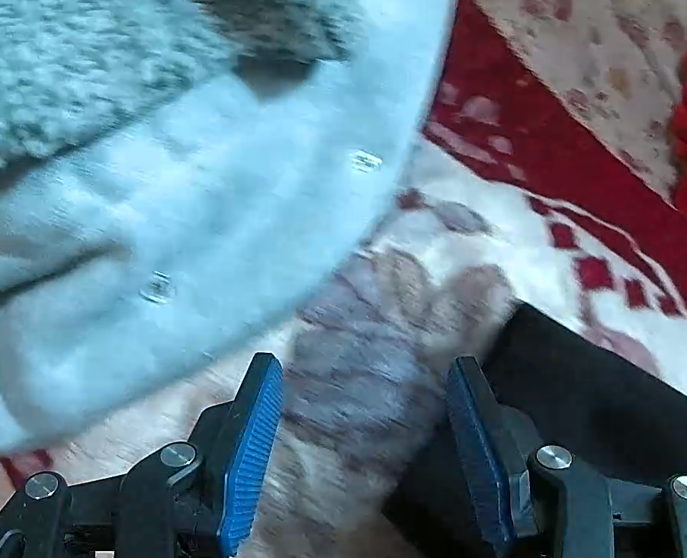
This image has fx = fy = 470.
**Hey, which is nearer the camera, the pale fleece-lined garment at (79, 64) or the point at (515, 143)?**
the pale fleece-lined garment at (79, 64)

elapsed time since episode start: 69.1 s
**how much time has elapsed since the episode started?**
69.1 s

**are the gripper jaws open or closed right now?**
The jaws are open, with a gap between them.

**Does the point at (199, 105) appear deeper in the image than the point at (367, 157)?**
no

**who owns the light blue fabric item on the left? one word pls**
Unknown

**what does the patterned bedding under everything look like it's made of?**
It looks like a soft, plush fabric.

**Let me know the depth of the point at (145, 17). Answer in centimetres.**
15 centimetres

